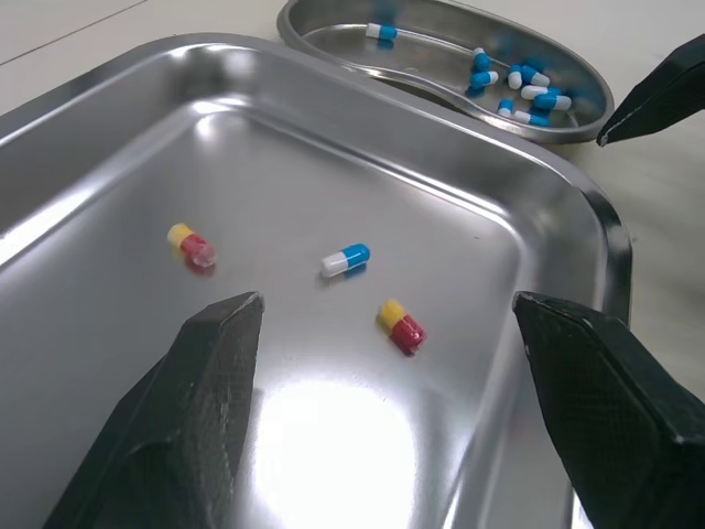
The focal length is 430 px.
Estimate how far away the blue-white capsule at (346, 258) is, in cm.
15.8
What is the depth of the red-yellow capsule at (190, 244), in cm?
14.6
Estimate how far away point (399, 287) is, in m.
0.154
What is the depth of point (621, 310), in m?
0.132
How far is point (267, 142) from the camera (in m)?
0.190
